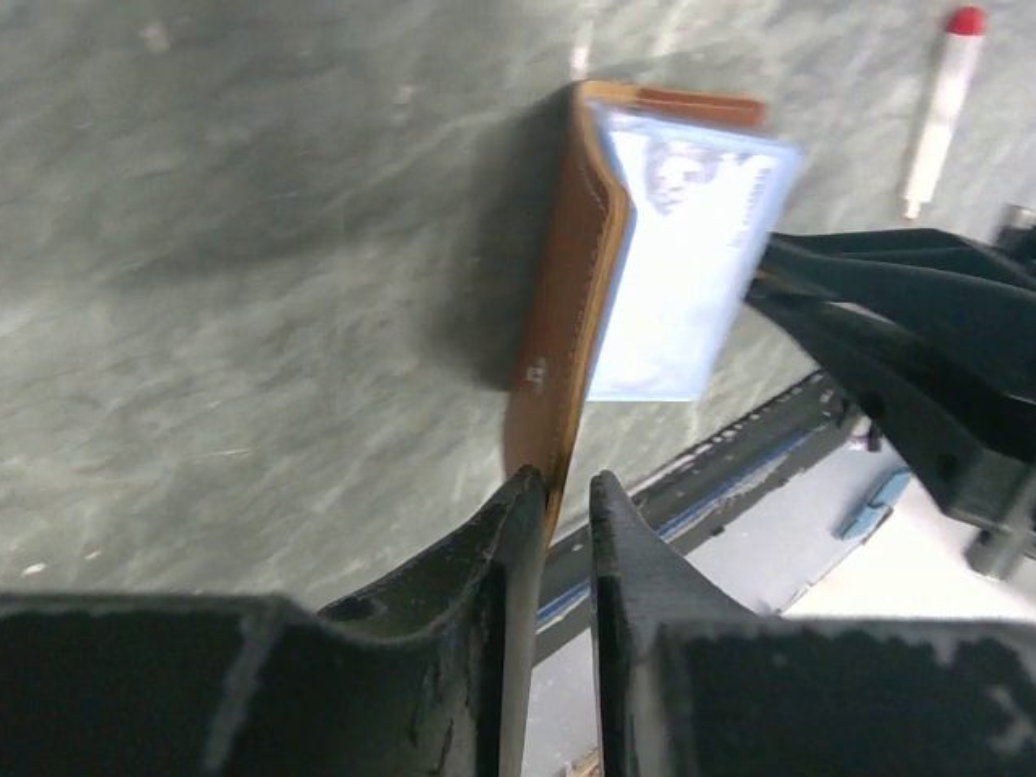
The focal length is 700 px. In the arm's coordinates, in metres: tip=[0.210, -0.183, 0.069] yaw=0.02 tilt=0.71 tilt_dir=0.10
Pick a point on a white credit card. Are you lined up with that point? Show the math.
White credit card: at (704, 174)
Spot straight below the gripper: (404, 312)
Offset right in the picture ≈ 0.081 m
Offset up in the picture ≈ 0.022 m
Picture right, in the arm's axes = (cos(yaw), sin(yaw)) = (cos(0.02), sin(0.02)) = (1.000, 0.020)
Picture up, in the arm's axes = (-sin(yaw), cos(yaw)) = (-0.020, 1.000)
Move = offset right · picture right + offset up · picture up = 0.081 · (1.000, 0.020) + 0.022 · (-0.020, 1.000) = (0.081, 0.024) m
New position = tip + move = (0.210, -0.183) + (0.081, 0.024) = (0.291, -0.159) m
Distance to move = √(0.081² + 0.024²) = 0.084 m
Lined up (within 0.02 m)? 0.084 ≥ 0.02, so no
